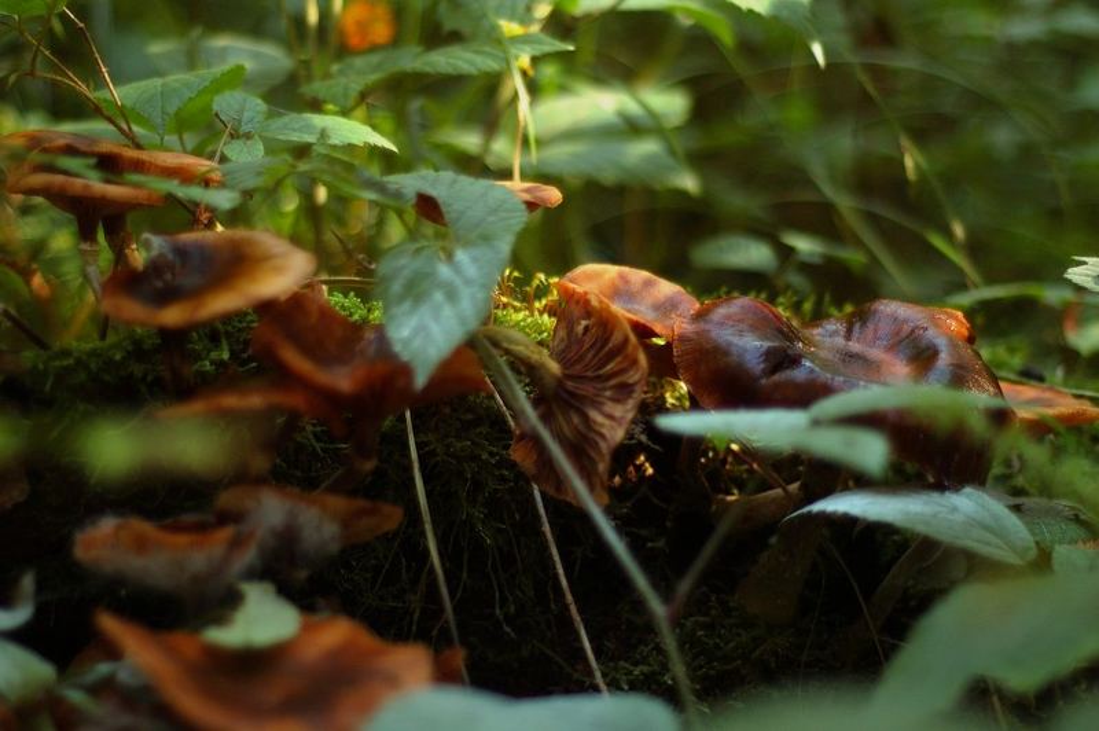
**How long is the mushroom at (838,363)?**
Maybe 3.3 inches.

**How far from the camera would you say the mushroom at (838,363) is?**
About 15.6 inches from the camera.

